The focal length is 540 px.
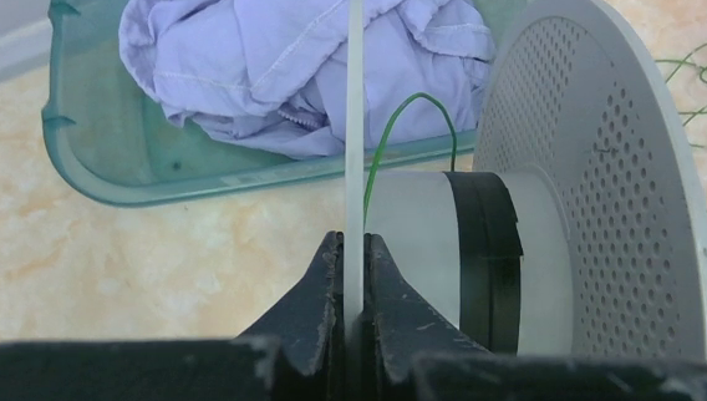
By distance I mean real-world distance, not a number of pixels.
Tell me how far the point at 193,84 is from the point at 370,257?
322mm

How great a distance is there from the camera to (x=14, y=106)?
1.593ft

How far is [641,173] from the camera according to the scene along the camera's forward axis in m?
0.116

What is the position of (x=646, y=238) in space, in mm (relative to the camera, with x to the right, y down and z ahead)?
(63, 8, 114)

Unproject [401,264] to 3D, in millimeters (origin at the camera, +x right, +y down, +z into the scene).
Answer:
(13, 18, 150)

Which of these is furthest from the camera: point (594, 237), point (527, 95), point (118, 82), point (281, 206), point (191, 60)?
point (118, 82)

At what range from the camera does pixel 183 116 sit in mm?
423

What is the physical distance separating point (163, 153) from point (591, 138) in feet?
1.276

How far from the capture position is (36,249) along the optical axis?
44.2 centimetres

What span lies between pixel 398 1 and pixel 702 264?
33.0 cm

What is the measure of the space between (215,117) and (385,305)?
0.365 meters

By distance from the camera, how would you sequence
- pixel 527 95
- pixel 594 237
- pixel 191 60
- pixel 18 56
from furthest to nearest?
pixel 18 56 > pixel 191 60 > pixel 527 95 > pixel 594 237

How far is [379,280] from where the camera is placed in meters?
0.108

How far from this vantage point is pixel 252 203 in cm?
43.5

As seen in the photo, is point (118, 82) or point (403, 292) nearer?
point (403, 292)

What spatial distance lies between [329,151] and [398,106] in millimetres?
61

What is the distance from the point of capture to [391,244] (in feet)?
0.500

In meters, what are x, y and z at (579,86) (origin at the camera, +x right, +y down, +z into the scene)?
(0.061, -0.031, 0.144)

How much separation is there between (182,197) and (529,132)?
24.5 cm

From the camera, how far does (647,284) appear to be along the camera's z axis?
4.49 inches

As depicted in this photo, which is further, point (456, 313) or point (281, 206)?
point (281, 206)

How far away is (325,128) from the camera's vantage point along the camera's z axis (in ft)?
1.325

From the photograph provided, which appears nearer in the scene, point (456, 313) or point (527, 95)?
point (456, 313)
